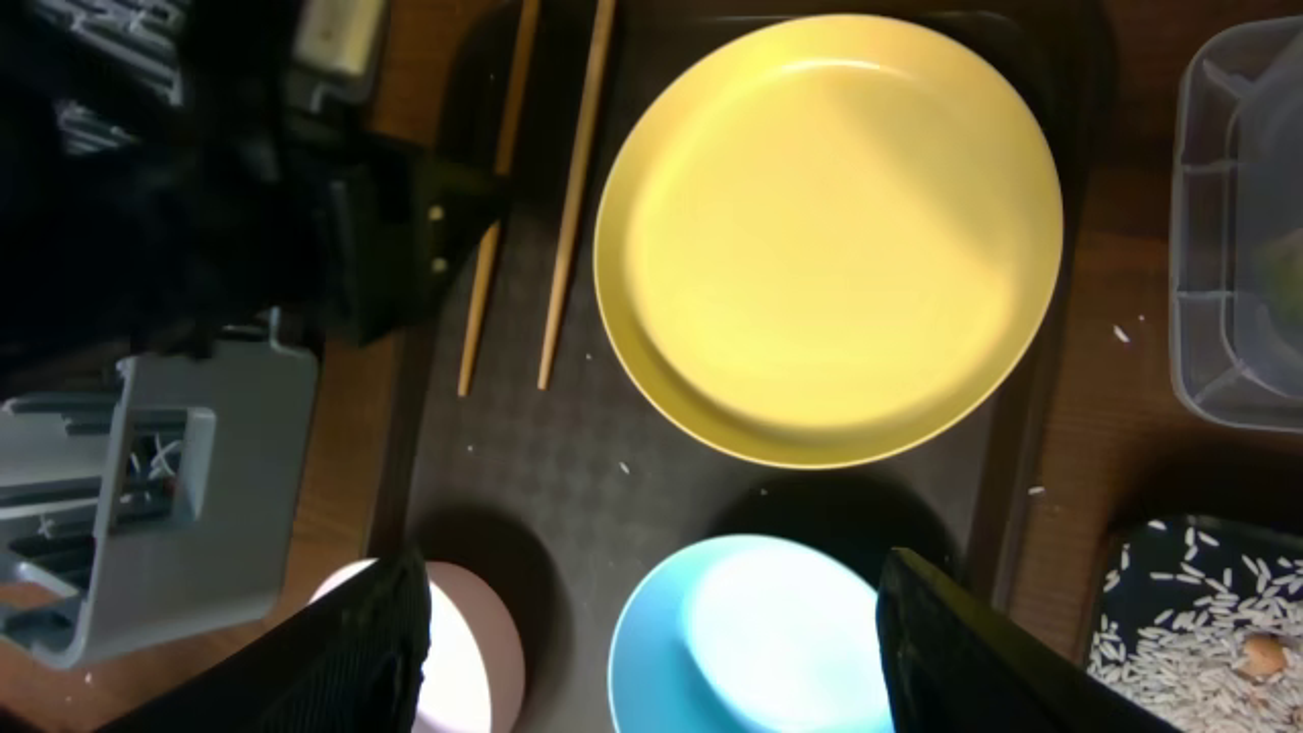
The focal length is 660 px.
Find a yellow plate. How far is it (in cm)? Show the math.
Position in the image: (829, 216)
Edge pixels: (597, 242), (1059, 242)
Size in the image = 1059 - 597 = 462 px
Actual size ≈ 18.4 cm
Distance = focal length × actual size / size in the image = 660 × 18.4 / 462 = 26.3 cm
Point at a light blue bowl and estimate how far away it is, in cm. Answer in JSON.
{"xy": [744, 644], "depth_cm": 28.2}
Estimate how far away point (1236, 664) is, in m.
0.22
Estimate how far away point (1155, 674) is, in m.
0.23
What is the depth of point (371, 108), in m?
0.39
